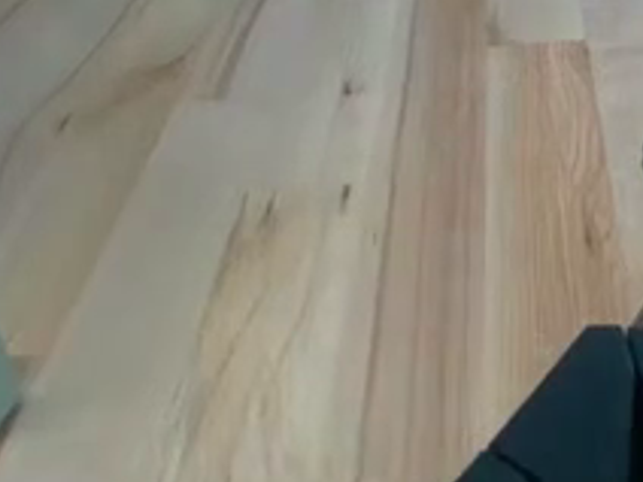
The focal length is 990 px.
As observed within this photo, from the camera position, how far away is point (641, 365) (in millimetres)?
90

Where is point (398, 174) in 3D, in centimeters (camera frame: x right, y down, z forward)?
(3.0, -2.5, 36.6)

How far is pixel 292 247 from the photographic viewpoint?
1.131ft

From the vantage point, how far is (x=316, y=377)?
0.959ft

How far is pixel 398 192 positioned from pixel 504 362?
0.10 metres

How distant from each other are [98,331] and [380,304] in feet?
0.29

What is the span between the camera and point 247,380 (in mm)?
298

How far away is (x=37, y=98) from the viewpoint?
1.534 feet

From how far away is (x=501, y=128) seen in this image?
1.241ft

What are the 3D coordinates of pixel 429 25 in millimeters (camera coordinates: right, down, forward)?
(51, -101, 460)

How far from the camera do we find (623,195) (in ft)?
1.08

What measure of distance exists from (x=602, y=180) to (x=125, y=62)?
24.3cm

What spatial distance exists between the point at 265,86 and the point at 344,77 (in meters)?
0.03

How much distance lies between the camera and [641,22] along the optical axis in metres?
0.43

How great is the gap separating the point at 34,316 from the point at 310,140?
12.1cm

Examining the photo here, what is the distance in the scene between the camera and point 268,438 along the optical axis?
0.910 ft

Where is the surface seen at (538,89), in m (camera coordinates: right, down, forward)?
(0.090, -0.063, 0.397)
